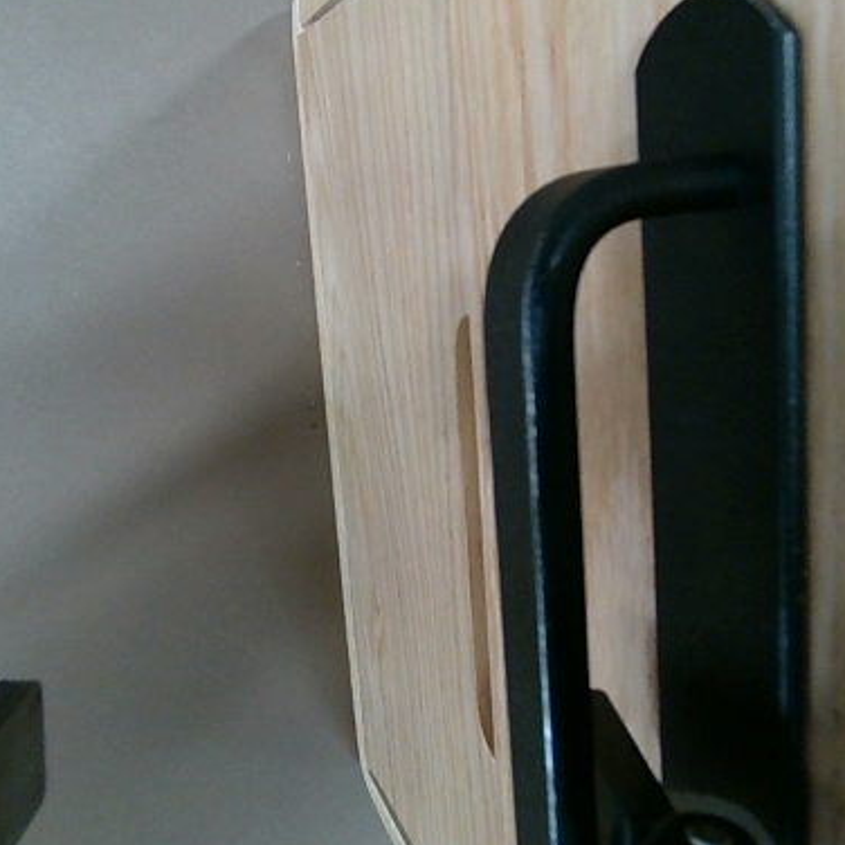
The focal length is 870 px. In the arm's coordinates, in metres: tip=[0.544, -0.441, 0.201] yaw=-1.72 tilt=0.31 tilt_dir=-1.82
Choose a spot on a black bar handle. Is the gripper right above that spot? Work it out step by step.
Black bar handle: pixel (535, 569)
Going straight down, the gripper lands at: (173, 418)
Error right in the image ≈ 0.016 m
Error up in the image ≈ 0.040 m (as if seen from straight overhead; perspective puts the point's pixel below the landing spot)
Image right, in the arm's axes = (cos(yaw), sin(yaw)) = (cos(-1.72), sin(-1.72)) = (-0.149, -0.989)
Image up, in the arm's axes = (-sin(yaw), cos(yaw)) = (0.989, -0.149)
Move = error right · image right + error up · image up = 0.016 · (-0.149, -0.989) + 0.040 · (0.989, -0.149) = (0.037, -0.022) m
Goal = tip + move = (0.544, -0.441) + (0.037, -0.022) = (0.581, -0.463) m
Distance to move = √(0.037² + (-0.022)²) = 0.043 m
Lined up (within 0.02 m)? 0.043 ≥ 0.02, so no
